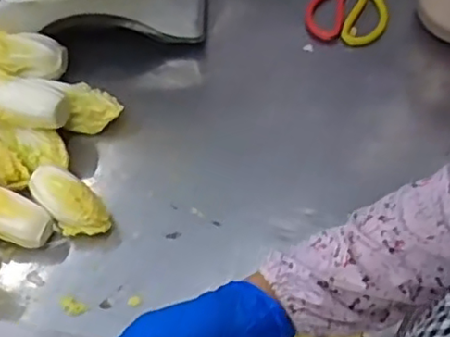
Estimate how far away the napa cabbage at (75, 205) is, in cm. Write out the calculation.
Opposite edges: (39, 166), (98, 235)
Real size ≈ 9.9 cm
Size in pixels = √((98 − 39)² + (235 − 166)²) = 91 px
Focal length ≈ 620 px
Depth = focal length × real size ÷ size in pixels = 620 × 9.9 ÷ 91 = 67.5 cm
